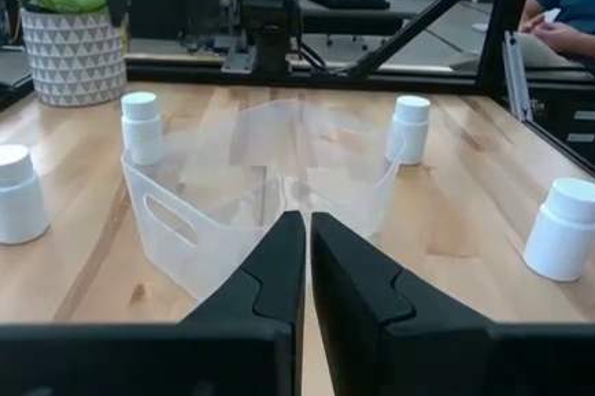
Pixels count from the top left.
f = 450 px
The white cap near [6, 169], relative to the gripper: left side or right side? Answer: Left, that's it.
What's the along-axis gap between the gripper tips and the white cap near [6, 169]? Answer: Looks like 20.9 centimetres.
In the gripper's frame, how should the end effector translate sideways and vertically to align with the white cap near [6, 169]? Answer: You'd move 20.6 centimetres to the left and 6.7 centimetres down.
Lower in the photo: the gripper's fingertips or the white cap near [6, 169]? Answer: The gripper's fingertips are lower in the photo.
